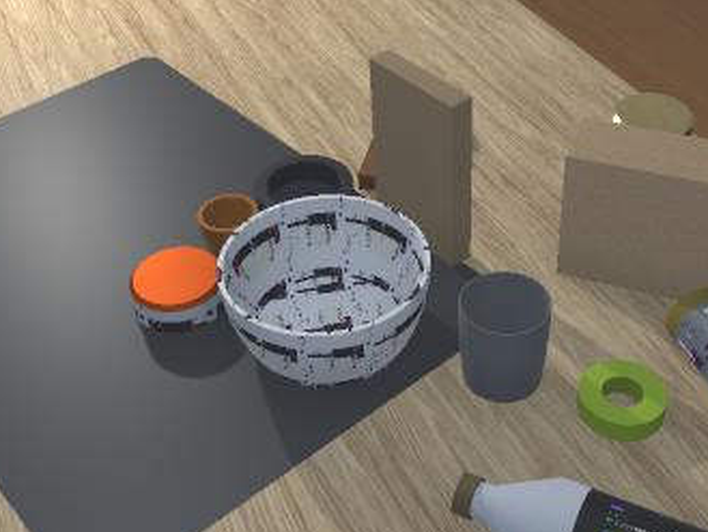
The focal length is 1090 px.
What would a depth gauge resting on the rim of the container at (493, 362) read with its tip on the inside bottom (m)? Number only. 0.08
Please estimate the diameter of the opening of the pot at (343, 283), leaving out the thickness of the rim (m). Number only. 0.17
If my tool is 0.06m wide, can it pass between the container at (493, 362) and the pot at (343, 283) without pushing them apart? No.
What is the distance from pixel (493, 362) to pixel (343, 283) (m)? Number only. 0.20
